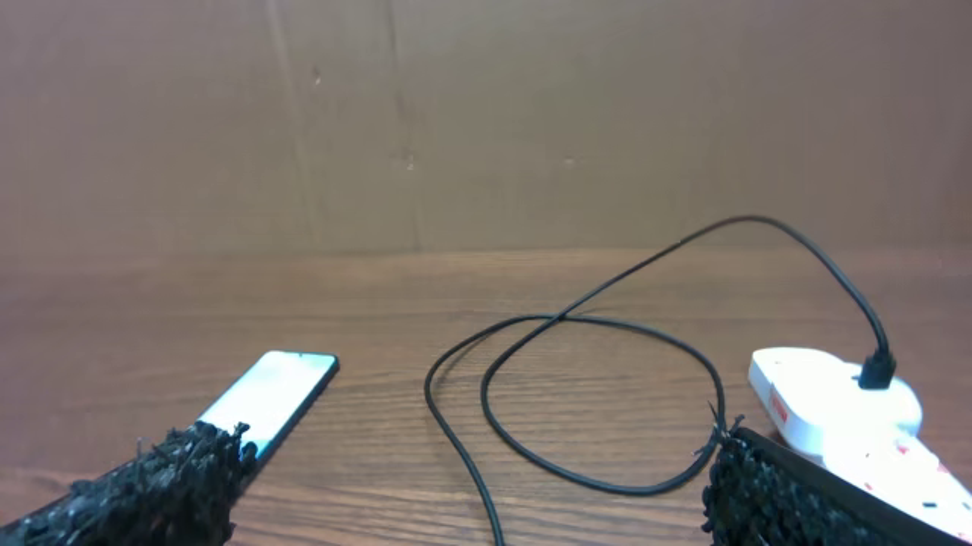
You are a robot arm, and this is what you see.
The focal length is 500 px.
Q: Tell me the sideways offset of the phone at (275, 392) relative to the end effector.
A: left by 6.7 inches
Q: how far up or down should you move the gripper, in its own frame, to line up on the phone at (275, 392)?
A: down by 7.3 inches
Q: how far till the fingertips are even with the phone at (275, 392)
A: 9.8 inches
